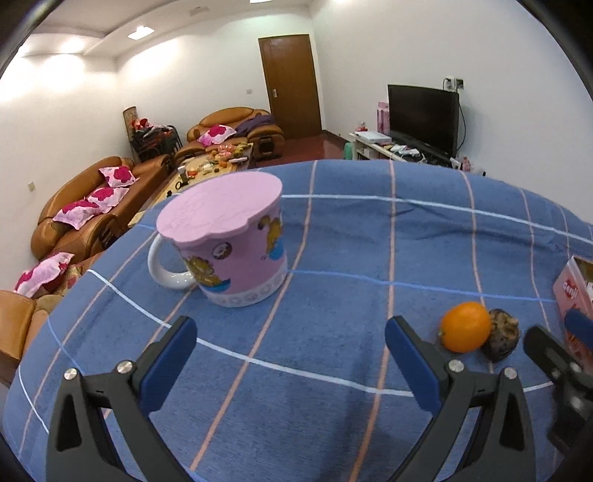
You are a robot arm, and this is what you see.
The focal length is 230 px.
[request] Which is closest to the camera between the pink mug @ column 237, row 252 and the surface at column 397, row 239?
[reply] the pink mug @ column 237, row 252
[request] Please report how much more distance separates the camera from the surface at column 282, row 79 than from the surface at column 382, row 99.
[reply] 1.27 m
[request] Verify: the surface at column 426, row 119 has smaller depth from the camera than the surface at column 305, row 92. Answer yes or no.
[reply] yes
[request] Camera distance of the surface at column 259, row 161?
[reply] 2.89 m
